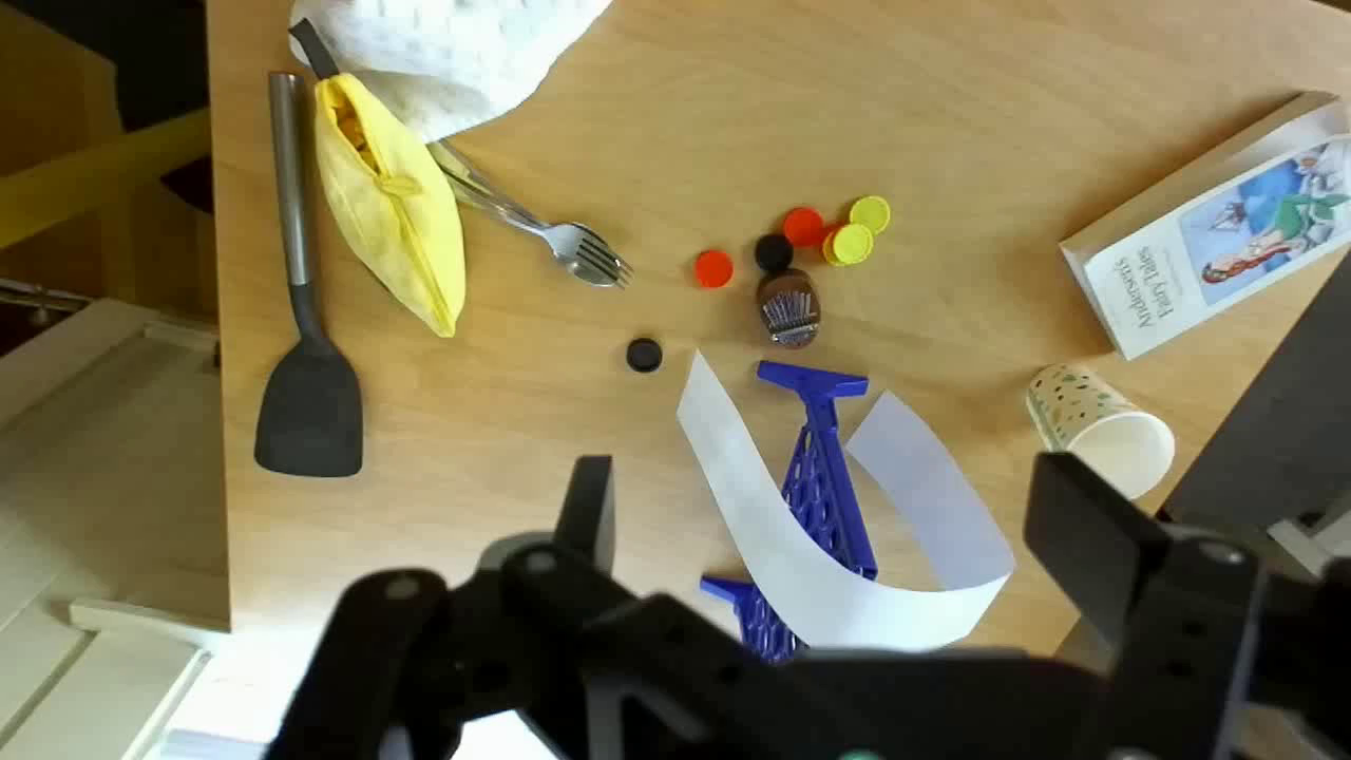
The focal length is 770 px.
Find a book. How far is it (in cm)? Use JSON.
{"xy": [1215, 233], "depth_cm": 60.6}
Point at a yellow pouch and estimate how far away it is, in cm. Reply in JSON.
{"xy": [389, 200], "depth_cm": 57.0}
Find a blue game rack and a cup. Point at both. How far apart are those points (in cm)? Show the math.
Blue game rack: at (829, 485), depth: about 59.8 cm
Cup: at (1097, 422), depth: about 61.5 cm
Offset across the image: about 22.1 cm
Depth offset = 61.5 - 59.8 = 1.7 cm
Total distance = sqrt(offset across the image^2 + depth offset^2) = sqrt(22.1^2 + 1.7^2) = 22.2 cm
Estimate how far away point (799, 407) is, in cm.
73.9
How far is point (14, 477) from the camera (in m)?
1.098
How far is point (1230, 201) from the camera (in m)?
0.591
